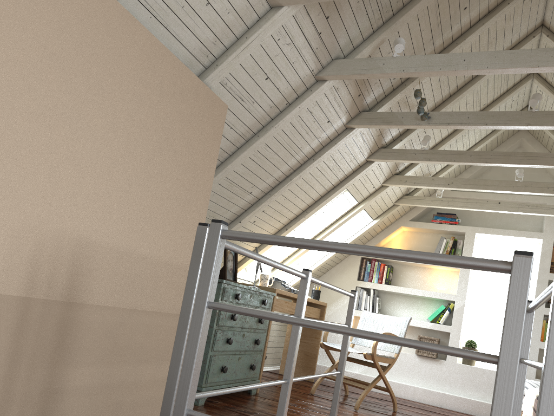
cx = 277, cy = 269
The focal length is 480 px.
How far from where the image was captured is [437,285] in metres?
5.09

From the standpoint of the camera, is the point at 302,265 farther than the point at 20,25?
Yes

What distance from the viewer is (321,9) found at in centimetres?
214

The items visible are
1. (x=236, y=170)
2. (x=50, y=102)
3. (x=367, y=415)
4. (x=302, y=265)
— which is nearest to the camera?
(x=50, y=102)

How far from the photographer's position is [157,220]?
74.4 inches

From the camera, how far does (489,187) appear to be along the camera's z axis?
12.4ft

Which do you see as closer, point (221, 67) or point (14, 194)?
point (14, 194)

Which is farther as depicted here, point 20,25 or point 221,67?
point 221,67

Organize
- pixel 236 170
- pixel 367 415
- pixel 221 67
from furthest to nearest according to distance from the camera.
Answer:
pixel 367 415
pixel 236 170
pixel 221 67

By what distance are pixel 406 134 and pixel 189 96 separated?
6.79 ft

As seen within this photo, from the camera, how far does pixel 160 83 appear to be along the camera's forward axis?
5.91 feet

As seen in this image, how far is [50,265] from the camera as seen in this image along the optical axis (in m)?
1.47

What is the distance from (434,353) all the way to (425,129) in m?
2.27

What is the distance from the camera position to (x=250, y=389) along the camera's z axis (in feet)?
5.14

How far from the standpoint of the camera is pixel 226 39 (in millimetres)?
2002

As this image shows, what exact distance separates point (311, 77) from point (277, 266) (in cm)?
132

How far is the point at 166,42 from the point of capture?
73.5 inches

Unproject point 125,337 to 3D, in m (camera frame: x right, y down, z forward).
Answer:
(-0.58, 0.26, 1.81)

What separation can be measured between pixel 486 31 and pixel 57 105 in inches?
107

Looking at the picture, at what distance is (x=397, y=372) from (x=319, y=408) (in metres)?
1.76

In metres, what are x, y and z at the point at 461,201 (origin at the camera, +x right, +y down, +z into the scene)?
(1.71, -0.63, 4.41)

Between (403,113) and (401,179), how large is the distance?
4.00 feet

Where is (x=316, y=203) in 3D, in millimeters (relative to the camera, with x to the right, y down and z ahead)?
(308, -522, 3738)
